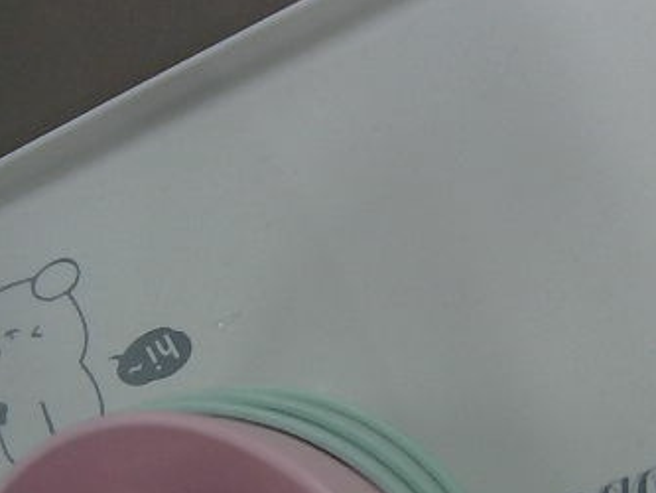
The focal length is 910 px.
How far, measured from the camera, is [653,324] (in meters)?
0.256

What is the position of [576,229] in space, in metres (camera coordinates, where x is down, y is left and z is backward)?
(-0.005, -0.073, -0.265)

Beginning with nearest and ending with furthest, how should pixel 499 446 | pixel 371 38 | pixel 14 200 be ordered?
pixel 499 446 → pixel 371 38 → pixel 14 200

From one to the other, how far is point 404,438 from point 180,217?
4.05 inches

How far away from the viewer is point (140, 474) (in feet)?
0.750

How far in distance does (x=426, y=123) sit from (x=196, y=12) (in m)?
0.087

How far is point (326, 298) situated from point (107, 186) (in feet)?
0.281

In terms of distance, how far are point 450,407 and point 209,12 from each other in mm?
150

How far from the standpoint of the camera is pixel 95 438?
216 mm

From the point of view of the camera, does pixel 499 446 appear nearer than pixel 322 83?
Yes

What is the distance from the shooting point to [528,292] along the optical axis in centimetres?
26.7

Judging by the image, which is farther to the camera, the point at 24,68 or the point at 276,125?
the point at 24,68

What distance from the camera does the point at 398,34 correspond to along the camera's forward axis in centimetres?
28.5

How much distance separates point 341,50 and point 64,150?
100 millimetres

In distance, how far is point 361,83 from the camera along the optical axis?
288 millimetres

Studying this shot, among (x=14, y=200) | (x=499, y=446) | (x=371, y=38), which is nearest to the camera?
(x=499, y=446)

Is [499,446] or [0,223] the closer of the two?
[499,446]

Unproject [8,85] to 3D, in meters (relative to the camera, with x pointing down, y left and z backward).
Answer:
(-0.056, 0.111, -0.326)

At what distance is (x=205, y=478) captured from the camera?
23.2cm

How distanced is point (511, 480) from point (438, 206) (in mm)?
85

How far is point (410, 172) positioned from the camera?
0.281 metres

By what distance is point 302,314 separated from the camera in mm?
287

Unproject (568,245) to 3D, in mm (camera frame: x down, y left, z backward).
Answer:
(0, -70, -265)
